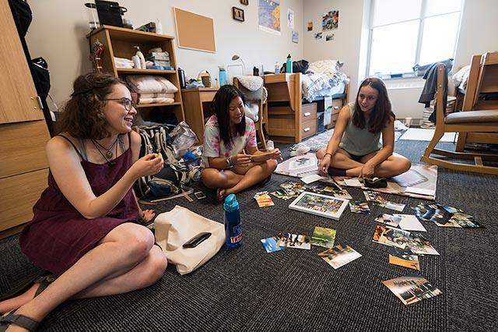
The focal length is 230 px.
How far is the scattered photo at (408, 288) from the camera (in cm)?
80.4
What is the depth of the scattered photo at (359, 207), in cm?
134.6
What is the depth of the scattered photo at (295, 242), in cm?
109.1
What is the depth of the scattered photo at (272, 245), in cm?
107.3
